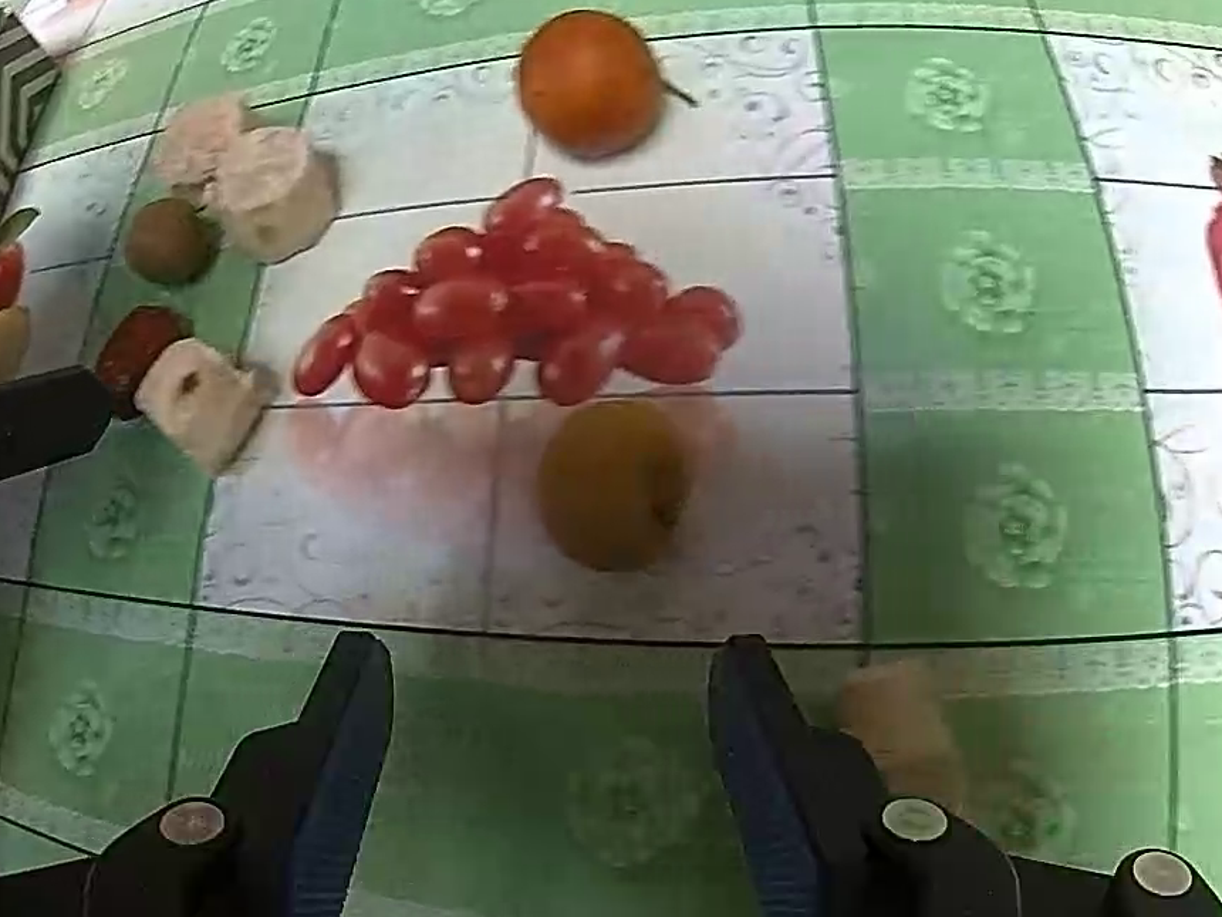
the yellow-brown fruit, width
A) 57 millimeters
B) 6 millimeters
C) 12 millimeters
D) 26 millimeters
D
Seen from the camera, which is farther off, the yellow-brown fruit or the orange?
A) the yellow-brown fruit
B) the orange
B
